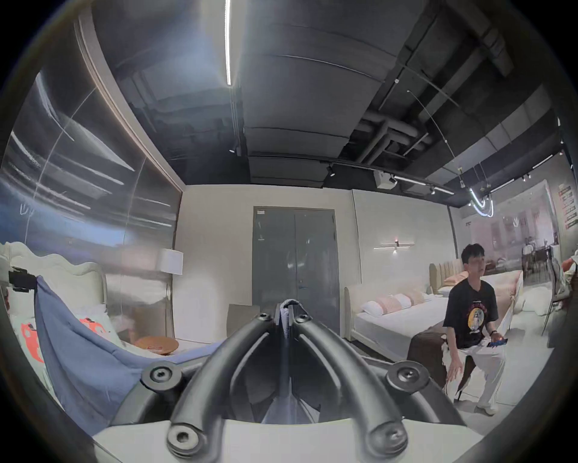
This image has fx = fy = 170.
Query: How far back from the lens is point <258, 201>?
Result: About 2.90 meters
Query: I'd like the distance from the camera to point <254, 174>.
Result: About 2.74 meters
Query: What's the range from the camera to point <409, 354>?
Result: About 1.10 meters
Query: Distance of point <436, 251> from the lens?
Result: About 3.21 meters
Query: Seen from the camera, which is farther off, point <215, 93> or point <194, 344>?
Result: Point <194, 344>
Query: I need the actual distance from point <409, 354> to point <194, 344>, not the on-screen one.
Result: About 2.85 meters
Query: Checking: how far is point <226, 243> from my camera right now?
Result: About 2.65 meters
Query: Please give distance of point <254, 174> from point <436, 251>.
Result: About 4.53 meters
